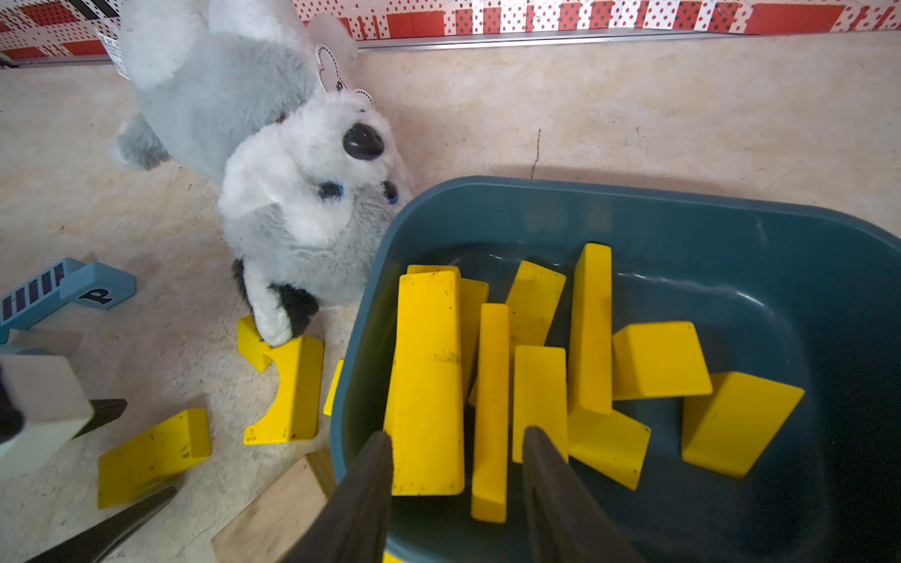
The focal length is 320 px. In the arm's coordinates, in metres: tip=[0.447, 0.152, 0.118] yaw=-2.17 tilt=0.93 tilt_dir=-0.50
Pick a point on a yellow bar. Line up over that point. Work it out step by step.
Yellow bar: at (492, 419)
Spot straight below the gripper: (469, 453)
Offset right in the image ≈ 0.011 m
Offset up in the image ≈ 0.014 m
Image right, in the arm's axes = (cos(yaw), sin(yaw)) = (cos(-2.17), sin(-2.17)) = (-0.564, -0.826)
Image up, in the arm's axes = (-sin(yaw), cos(yaw)) = (0.826, -0.564)
Move = offset right · image right + offset up · image up = 0.011 · (-0.564, -0.826) + 0.014 · (0.826, -0.564) = (0.005, -0.017) m
New position = tip + move = (0.447, 0.152) + (0.005, -0.017) = (0.452, 0.135) m
Length of the move = √(0.005² + (-0.017)²) = 0.018 m
Lined up before the move (within 0.02 m)? 0.018 < 0.02, so yes
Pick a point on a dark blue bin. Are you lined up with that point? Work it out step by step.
Dark blue bin: at (783, 278)
Spot straight below the gripper: (469, 453)
Offset right in the image ≈ 0.172 m
Offset up in the image ≈ 0.081 m
Image right, in the arm's axes = (cos(yaw), sin(yaw)) = (cos(-2.17), sin(-2.17)) = (-0.564, -0.826)
Image up, in the arm's axes = (-sin(yaw), cos(yaw)) = (0.826, -0.564)
Move = offset right · image right + offset up · image up = 0.172 · (-0.564, -0.826) + 0.081 · (0.826, -0.564) = (-0.030, -0.188) m
New position = tip + move = (0.447, 0.152) + (-0.030, -0.188) = (0.417, -0.036) m
Length of the move = √((-0.030)² + (-0.188)²) = 0.190 m
Lined up (within 0.02 m)? 0.190 ≥ 0.02, so no
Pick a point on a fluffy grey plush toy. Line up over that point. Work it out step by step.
Fluffy grey plush toy: at (251, 110)
Spot straight below the gripper: (469, 453)
Offset right in the image ≈ -0.119 m
Offset up in the image ≈ 0.161 m
Image right, in the arm's axes = (cos(yaw), sin(yaw)) = (cos(-2.17), sin(-2.17)) = (-0.564, -0.826)
Image up, in the arm's axes = (-sin(yaw), cos(yaw)) = (0.826, -0.564)
Move = offset right · image right + offset up · image up = -0.119 · (-0.564, -0.826) + 0.161 · (0.826, -0.564) = (0.200, 0.007) m
New position = tip + move = (0.447, 0.152) + (0.200, 0.007) = (0.647, 0.159) m
Length of the move = √(0.200² + 0.007²) = 0.200 m
Lined up before the move (within 0.02 m)? 0.200 ≥ 0.02, so no
